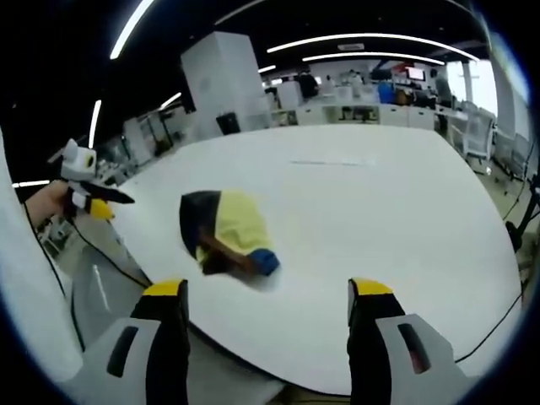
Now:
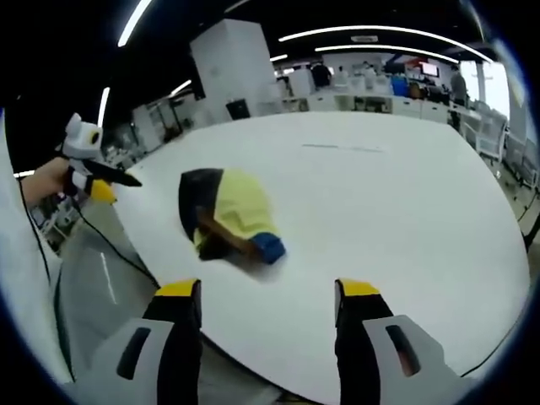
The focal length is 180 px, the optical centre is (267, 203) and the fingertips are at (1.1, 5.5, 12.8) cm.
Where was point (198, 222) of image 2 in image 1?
[200, 240]
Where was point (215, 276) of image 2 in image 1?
[218, 288]
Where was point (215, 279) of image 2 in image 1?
[218, 291]
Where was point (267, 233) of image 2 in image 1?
[263, 249]
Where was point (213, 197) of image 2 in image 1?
[213, 218]
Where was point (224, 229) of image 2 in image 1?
[224, 246]
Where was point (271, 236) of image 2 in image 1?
[267, 252]
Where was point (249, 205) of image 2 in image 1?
[246, 224]
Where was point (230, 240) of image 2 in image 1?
[230, 255]
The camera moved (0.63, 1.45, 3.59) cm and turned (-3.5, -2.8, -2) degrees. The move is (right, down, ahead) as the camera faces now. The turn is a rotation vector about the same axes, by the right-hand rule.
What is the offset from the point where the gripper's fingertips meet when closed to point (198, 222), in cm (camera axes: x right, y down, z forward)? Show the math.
In image 1: (200, 240)
Lens distortion: small
Corrected for the turn = (200, 240) rotated by (3.5, 2.8, 2) degrees = (209, 226)
Disparity in x = 209 - 198 = 11 px
Pixels from centre = 209 - 267 = -58 px
Depth = (focal length * move right - pixels from centre * move ahead) / disparity = (180 * 0.63 - (-58) * 3.59) / 11 = (113.4 - (-208.22)) / 11 = 321.62 / 11 = 29.2 cm
Right of the camera ≈ -11.8 cm
Down from the camera ≈ 3.3 cm
Offset = (right, down, depth) - fingertips = (-11.8, 3.3, 29.2) - (1.1, 5.5, 12.8) = (-12.9, -2.2, 16.4) cm
Between the fingers? no
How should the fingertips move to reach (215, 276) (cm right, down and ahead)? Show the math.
In image 1: (218, 288)
Lens distortion: too large to triangulate
Estimated depth ≈ 25.2 cm
Right of the camera ≈ -7.9 cm
Down from the camera ≈ 11.2 cm
Offset = (right, down, depth) - fingertips = (-7.9, 11.2, 25.2) - (1.1, 5.5, 12.8) = (-9.0, 5.7, 12.4) cm
Between the fingers? no
